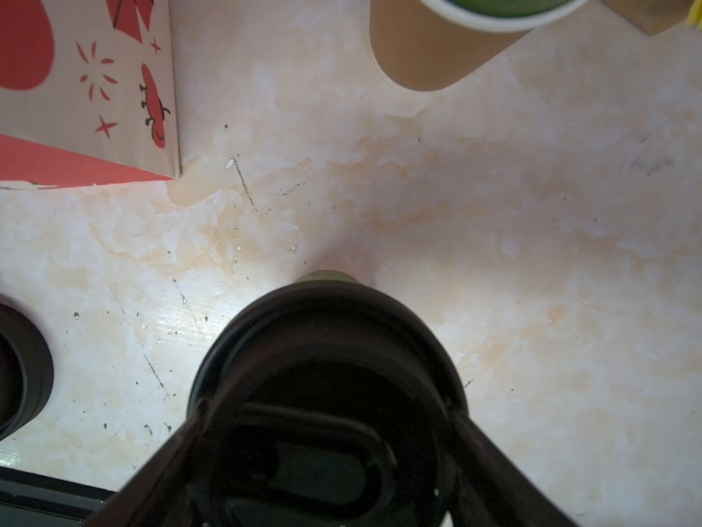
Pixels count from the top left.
Tell me the distance from the camera to the black lid near (326, 347). In millimetres, please. Leave out the unit.
78
Looking at this photo, what's the depth of pixel (651, 299) (millimetres)? Leave out the unit.
220
What's the spatial distance between pixel (470, 150) and pixel (640, 132) (millimetres)? Leave out the unit.
108
How far back from the lens is pixel (115, 115) (millimetres)? Leave out the unit.
119
How far does the camera sit from pixel (137, 76) (millimetres)? Leave out the unit.
130
Which of pixel (326, 319) and pixel (470, 150) is at the front, depth-wise?
pixel (326, 319)
Depth reading at pixel (640, 132) (millimetres)? Leave out the unit.
202
